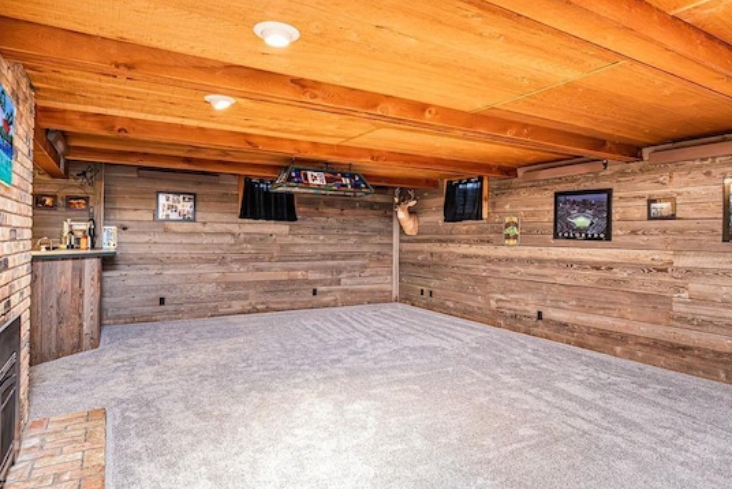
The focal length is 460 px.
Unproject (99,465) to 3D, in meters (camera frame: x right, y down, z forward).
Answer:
(-1.50, 1.24, 2.56)

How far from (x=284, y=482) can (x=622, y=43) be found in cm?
274

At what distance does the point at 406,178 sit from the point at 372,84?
186 inches

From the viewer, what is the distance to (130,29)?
234cm

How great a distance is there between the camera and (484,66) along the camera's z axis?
270 cm

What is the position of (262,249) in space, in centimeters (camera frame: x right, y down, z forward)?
(-175, 9, 781)

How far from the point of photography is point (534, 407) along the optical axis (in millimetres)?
3399

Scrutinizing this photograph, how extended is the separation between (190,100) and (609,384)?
14.0 feet

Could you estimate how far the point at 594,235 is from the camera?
5335 mm

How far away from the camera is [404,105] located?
11.5 feet

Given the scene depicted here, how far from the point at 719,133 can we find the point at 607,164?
45.0 inches

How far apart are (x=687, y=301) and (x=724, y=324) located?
369 mm

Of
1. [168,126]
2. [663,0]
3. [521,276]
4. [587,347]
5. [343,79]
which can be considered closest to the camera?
[663,0]

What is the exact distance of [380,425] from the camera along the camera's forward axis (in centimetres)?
307

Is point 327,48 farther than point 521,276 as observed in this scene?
No

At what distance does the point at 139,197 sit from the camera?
22.6ft

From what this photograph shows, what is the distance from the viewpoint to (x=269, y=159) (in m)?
6.14

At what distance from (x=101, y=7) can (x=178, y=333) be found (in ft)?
15.3

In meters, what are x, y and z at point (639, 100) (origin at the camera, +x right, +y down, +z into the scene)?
(1.99, -1.04, 3.29)

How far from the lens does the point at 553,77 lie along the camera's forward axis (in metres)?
2.83

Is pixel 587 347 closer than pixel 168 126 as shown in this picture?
No

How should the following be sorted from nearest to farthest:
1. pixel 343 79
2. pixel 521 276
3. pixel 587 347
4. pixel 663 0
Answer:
pixel 663 0 → pixel 343 79 → pixel 587 347 → pixel 521 276

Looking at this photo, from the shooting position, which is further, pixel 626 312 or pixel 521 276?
pixel 521 276
